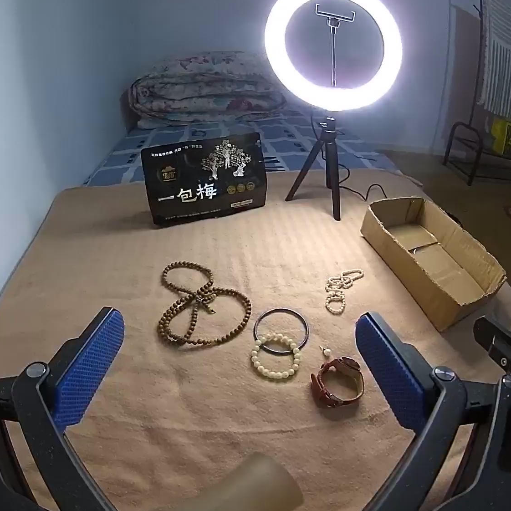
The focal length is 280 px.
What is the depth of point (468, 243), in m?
0.388
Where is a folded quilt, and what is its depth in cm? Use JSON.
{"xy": [204, 86], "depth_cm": 111.1}
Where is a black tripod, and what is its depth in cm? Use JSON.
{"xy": [332, 49], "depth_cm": 41.1}
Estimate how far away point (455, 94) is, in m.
1.565
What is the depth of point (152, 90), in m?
1.075
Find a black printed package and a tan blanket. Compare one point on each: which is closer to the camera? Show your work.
Black printed package: at (206, 178), depth: about 53.0 cm
Tan blanket: at (153, 404), depth: about 26.3 cm
Compare the depths: 26.3 < 53.0
Answer: tan blanket
